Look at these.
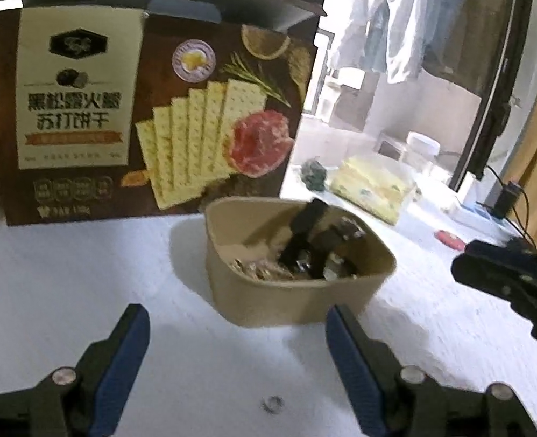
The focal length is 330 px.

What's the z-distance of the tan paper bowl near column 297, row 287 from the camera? 227 mm.
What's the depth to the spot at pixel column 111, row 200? 308 mm.
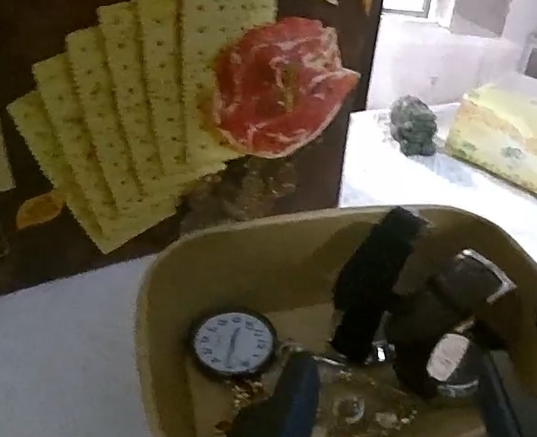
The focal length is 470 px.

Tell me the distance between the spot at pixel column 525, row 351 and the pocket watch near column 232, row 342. 132 mm.
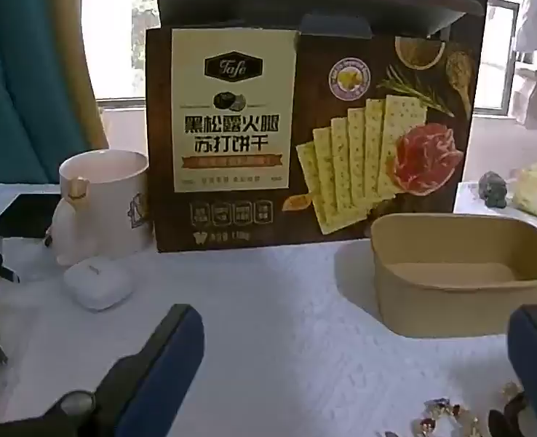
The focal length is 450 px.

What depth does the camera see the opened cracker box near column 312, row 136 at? 410 mm.
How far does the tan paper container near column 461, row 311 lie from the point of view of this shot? 306 mm.
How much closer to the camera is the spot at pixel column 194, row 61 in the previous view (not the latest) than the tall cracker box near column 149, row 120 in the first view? 70 mm.
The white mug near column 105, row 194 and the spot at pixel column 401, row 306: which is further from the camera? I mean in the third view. The white mug near column 105, row 194.
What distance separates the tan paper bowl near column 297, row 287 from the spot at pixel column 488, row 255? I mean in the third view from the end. 130 mm.
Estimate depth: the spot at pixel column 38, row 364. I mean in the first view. 163 mm.
